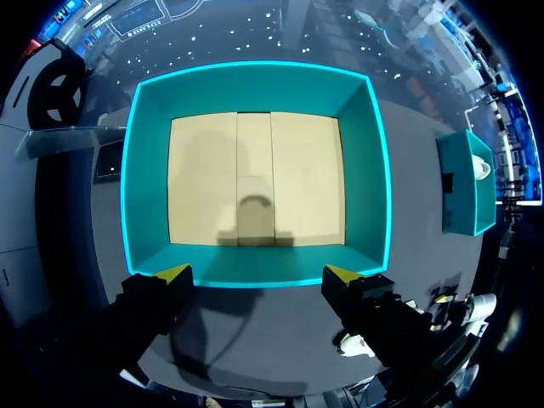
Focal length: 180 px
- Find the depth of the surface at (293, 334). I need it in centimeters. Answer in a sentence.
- The surface at (293, 334) is at a depth of 34.3 centimeters.
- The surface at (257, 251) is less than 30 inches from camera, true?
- Yes.
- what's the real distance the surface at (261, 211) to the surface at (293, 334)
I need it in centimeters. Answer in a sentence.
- The direct distance between the surface at (261, 211) and the surface at (293, 334) works out to 30.7 centimeters.
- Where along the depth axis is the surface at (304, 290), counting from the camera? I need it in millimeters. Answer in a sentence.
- The surface at (304, 290) is at a depth of 342 millimeters.
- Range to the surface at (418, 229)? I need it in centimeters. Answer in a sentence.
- The surface at (418, 229) sits 35.2 centimeters from the camera.
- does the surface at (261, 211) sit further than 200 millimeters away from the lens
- Yes.
